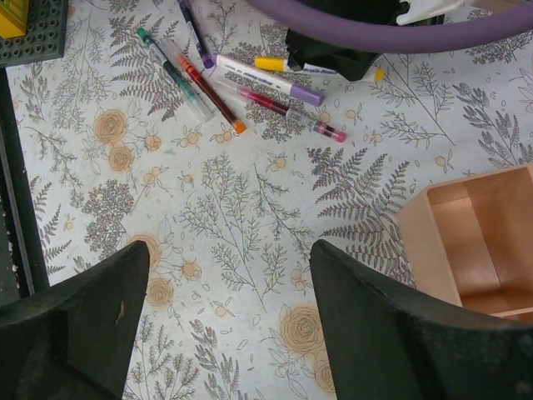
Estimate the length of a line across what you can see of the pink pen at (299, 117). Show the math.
Real span ≈ 14.3 cm
Endpoints: (216, 80), (345, 138)
Span in pixels = sqrt((345 - 216)^2 + (138 - 80)^2) = 141 px
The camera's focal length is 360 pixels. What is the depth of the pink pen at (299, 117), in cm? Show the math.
Depth = focal length * real span / span in pixels = 360 * 14.3 / 141 = 36.5 cm
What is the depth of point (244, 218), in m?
0.343
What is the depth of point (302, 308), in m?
0.316
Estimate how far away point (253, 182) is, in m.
0.348
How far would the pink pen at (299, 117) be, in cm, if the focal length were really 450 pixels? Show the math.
Depth = focal length * real span / span in pixels = 450 * 14.3 / 141 = 45.6 cm
